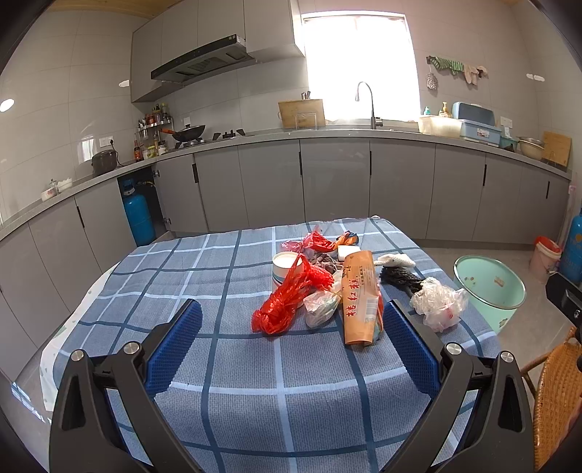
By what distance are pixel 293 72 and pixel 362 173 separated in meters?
1.125

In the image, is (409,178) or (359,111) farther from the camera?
(359,111)

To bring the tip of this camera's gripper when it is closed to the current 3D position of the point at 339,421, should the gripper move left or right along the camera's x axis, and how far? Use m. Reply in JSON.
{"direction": "right", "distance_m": 0.059}

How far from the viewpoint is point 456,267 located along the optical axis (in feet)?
1.410

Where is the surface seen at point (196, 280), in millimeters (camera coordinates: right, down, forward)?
(-223, 97, 487)

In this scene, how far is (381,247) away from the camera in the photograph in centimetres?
55.2

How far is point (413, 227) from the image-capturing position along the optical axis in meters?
1.355

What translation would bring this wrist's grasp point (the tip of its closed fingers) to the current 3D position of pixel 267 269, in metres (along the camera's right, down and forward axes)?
(-0.054, 0.034, 0.373)

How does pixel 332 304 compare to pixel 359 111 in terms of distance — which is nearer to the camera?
pixel 332 304

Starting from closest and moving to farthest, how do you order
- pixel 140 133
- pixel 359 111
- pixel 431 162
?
pixel 431 162 < pixel 359 111 < pixel 140 133

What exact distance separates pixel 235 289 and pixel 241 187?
1.207 meters

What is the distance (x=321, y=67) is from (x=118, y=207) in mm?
1954

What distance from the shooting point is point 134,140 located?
178.8cm

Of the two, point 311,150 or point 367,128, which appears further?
point 367,128

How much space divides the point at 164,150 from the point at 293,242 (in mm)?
1867

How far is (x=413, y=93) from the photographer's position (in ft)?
4.476

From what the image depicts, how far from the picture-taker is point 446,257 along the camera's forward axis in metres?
1.271

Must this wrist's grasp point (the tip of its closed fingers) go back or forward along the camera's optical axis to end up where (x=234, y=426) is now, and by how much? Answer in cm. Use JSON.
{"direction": "forward", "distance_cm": 6.8}

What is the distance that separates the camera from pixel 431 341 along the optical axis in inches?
2.74

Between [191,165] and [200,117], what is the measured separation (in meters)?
0.773

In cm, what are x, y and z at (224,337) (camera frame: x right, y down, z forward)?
(-11.2, 16.3, 33.7)

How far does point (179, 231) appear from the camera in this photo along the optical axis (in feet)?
6.159

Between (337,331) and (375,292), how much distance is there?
0.087 metres

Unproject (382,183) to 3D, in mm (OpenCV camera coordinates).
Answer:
(561, -346, 1282)

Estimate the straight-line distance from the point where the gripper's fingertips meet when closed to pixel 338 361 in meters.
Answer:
0.215

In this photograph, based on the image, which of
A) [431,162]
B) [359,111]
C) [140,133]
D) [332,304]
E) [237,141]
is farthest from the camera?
[140,133]

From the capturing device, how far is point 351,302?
0.334 m
